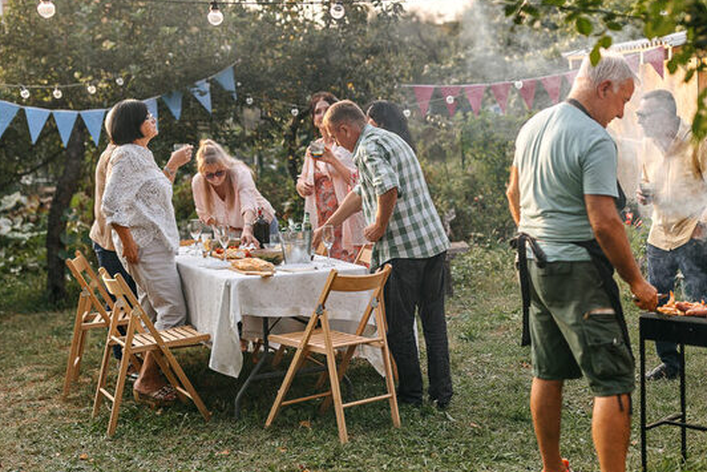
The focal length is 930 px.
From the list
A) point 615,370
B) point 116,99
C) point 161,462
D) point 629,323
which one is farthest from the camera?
point 116,99

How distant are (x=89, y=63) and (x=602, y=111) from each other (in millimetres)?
7325

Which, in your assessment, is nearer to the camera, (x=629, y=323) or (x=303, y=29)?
(x=629, y=323)

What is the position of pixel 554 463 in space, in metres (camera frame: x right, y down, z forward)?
(0.83, 0.94, 3.80)

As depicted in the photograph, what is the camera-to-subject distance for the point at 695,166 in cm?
517

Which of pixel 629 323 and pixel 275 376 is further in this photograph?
pixel 629 323

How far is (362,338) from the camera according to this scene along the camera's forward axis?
5109 mm

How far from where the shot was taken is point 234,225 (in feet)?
21.3

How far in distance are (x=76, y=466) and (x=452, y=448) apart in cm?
185

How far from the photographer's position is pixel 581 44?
1543 cm

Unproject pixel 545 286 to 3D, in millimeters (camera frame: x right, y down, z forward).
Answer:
(716, 189, 3426)

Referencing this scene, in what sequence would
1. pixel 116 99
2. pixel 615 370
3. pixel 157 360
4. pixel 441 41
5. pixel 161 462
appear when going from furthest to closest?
pixel 441 41
pixel 116 99
pixel 157 360
pixel 161 462
pixel 615 370

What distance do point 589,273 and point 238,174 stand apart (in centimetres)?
355

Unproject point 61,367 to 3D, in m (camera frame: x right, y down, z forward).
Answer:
(-2.11, 0.96, 7.01)

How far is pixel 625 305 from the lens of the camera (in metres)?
7.90

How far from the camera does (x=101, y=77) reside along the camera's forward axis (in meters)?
9.75

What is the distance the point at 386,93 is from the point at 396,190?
232 inches

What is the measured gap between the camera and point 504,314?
26.5ft

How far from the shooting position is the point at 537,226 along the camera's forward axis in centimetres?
347

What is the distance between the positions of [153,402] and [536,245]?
311cm

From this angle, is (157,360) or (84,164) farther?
(84,164)

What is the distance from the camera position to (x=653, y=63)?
862 centimetres

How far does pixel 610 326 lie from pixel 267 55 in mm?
7561
